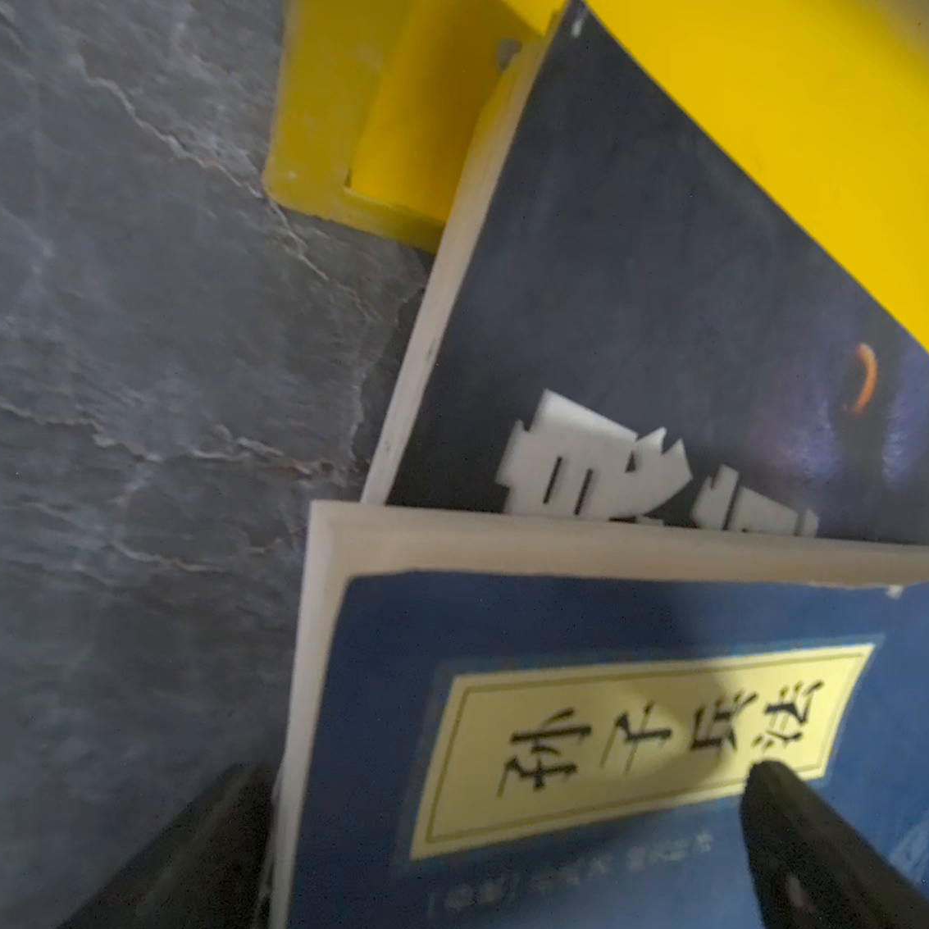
(1) For a vector drawn from the black book @ [654, 366] to the navy book @ [490, 811] in image coordinates, does its horizontal component point right or left?
Solution: Left
(2) For an arm entering from the left edge of the camera's view, which of the navy book @ [490, 811] or the black book @ [654, 366] is first in line?
Solution: The navy book
